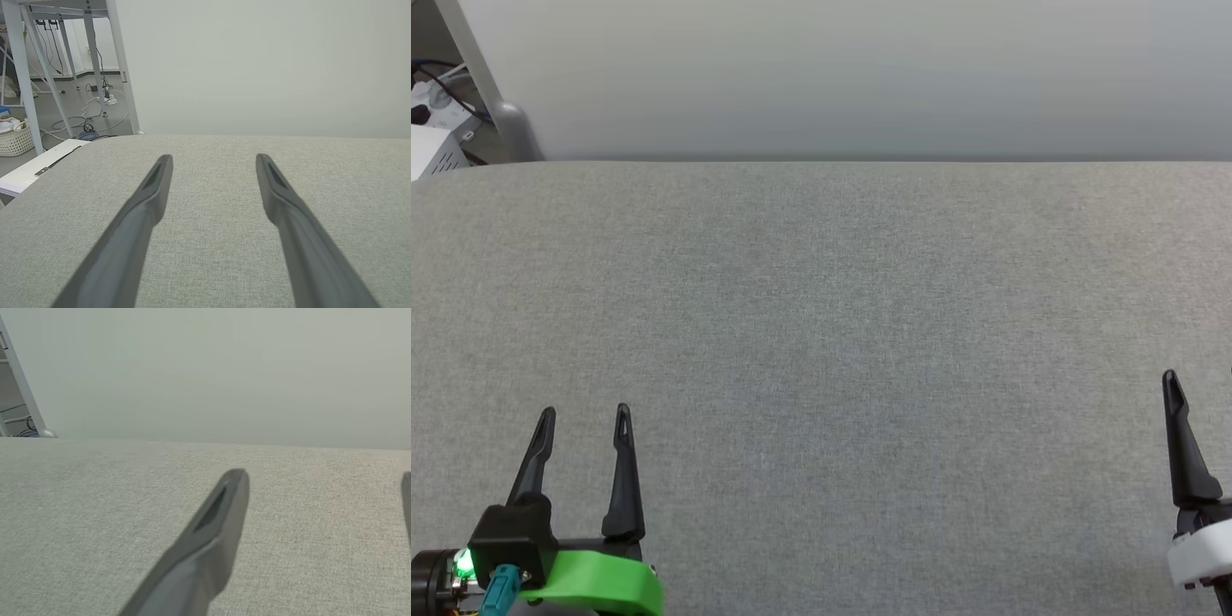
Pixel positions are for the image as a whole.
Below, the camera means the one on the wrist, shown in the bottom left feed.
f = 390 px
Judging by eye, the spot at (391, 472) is 37 cm from the camera.
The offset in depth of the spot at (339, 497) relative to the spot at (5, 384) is -208 cm.
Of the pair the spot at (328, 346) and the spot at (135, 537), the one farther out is the spot at (328, 346).
